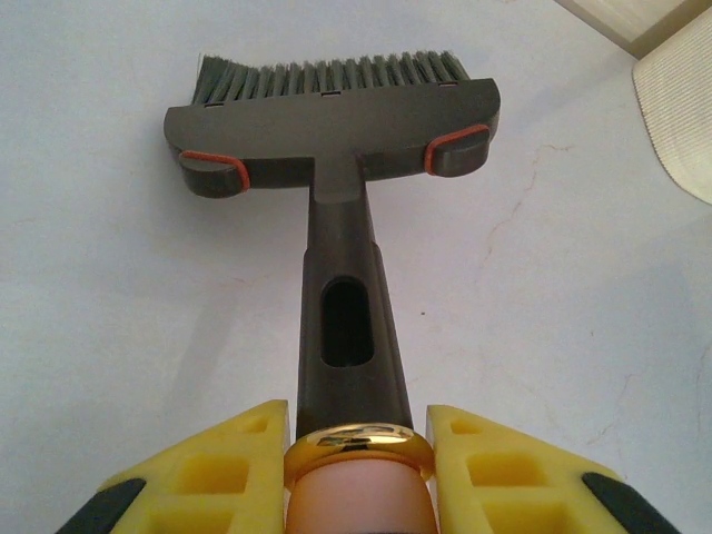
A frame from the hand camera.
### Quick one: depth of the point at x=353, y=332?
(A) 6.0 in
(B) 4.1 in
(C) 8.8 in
B

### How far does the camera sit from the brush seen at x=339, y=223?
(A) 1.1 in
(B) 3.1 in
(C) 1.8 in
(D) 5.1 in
D

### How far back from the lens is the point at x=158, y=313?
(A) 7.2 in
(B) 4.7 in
A

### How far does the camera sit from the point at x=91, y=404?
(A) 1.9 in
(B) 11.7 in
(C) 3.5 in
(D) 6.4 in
D

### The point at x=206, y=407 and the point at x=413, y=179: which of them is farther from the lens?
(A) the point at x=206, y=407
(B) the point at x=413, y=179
B

